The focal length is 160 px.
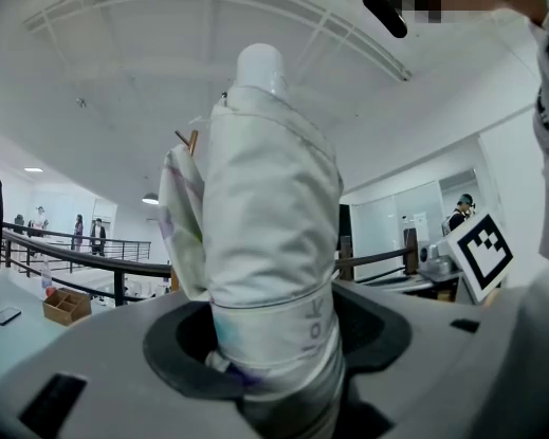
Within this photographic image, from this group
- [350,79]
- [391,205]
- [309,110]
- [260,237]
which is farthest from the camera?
[391,205]

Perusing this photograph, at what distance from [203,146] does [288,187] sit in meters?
4.617

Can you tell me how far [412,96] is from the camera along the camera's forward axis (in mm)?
1641

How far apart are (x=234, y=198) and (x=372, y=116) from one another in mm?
3611

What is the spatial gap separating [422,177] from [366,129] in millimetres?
2156

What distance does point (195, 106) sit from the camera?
2.526 m

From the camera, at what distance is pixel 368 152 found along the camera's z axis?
2621mm

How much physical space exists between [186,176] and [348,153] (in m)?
3.691

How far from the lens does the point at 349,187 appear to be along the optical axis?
309.0 centimetres

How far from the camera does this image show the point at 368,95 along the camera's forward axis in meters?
2.266

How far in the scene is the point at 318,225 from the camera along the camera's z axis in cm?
7.6

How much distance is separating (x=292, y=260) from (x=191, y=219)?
61 millimetres

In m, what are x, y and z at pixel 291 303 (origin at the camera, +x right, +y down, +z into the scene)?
(0.007, 0.036, 0.065)

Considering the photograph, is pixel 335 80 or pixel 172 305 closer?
pixel 172 305

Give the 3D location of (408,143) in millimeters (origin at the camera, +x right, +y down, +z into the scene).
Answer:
(2124, -1153, 1883)

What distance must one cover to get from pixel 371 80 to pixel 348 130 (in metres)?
1.183

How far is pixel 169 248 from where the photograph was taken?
0.258 feet

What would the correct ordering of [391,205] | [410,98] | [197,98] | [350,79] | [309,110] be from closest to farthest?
[410,98], [350,79], [197,98], [309,110], [391,205]

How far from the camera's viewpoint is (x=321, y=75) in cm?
200.0

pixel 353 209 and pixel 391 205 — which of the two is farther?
pixel 353 209

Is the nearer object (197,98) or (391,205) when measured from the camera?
(197,98)

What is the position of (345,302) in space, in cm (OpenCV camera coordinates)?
(3.9, 4.7, 8.1)

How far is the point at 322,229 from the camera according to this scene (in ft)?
0.256
